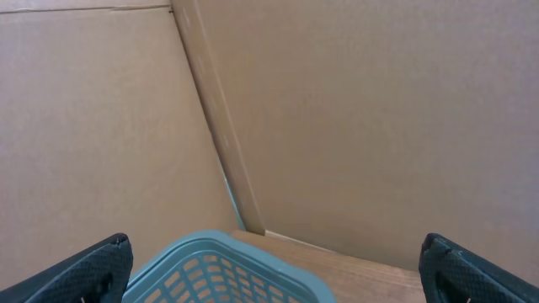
(1) Report the horizontal and vertical correction that brings the gripper in line with the teal basket at pixel (210, 269). Use centimeters.
Solution: Left 11cm; down 33cm
(2) How much more must the gripper move forward for its fingers to be level with the teal basket at pixel (210, 269)? Use centimeters.
Solution: Approx. 27cm
